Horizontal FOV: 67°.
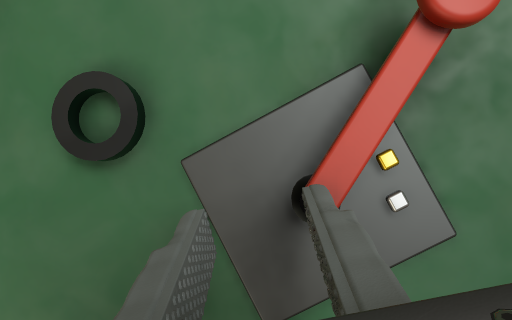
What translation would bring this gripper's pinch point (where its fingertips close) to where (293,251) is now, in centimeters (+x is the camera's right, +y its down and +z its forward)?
(2.0, 2.3, 3.7)

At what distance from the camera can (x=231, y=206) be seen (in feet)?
0.736

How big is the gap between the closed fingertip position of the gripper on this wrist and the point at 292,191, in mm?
35

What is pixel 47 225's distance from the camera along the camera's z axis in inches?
9.39

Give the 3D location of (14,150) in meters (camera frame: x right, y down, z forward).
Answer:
(-0.150, -0.006, 0.241)

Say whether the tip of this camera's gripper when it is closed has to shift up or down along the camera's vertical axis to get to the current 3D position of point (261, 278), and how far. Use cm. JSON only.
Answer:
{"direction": "down", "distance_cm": 3.9}

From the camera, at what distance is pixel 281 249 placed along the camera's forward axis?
222mm

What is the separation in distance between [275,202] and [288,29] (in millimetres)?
101

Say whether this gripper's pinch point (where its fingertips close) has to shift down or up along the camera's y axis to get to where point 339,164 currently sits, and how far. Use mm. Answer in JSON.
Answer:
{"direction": "up", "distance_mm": 27}

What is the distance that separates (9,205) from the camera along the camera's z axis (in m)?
0.241

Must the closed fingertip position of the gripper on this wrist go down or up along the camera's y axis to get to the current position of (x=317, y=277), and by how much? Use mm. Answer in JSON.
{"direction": "down", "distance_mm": 38}

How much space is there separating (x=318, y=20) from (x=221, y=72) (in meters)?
0.064

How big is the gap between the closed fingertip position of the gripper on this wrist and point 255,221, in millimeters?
40

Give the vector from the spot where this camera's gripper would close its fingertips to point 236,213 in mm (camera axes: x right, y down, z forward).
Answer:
(-12, 2, 41)

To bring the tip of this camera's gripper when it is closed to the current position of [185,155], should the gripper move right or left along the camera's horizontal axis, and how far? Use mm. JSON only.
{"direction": "left", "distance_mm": 43}

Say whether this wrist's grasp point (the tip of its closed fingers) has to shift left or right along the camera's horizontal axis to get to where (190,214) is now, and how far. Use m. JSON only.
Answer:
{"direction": "left", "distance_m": 0.031}

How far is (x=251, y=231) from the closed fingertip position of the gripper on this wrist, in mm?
42

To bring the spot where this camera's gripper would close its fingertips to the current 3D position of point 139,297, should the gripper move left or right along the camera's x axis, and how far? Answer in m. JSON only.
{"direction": "left", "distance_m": 0.036}

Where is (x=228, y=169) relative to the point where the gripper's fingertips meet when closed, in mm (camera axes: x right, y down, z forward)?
(-17, -23, 41)

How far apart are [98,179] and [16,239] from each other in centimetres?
6.4
